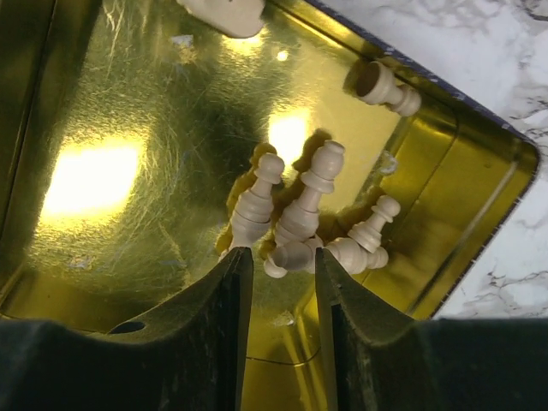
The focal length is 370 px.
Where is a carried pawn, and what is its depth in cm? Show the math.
Location: (378, 90)
Edge pixels: (361, 75), (416, 111)
Span in the image = √((416 − 361)² + (111 − 75)²) = 66 px
Real span ≈ 2.8 cm
Depth = focal length × real span ÷ span in the image = 370 × 2.8 ÷ 66 = 15.7 cm
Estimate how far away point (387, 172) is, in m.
0.180
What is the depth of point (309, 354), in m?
0.224
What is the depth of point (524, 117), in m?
0.190
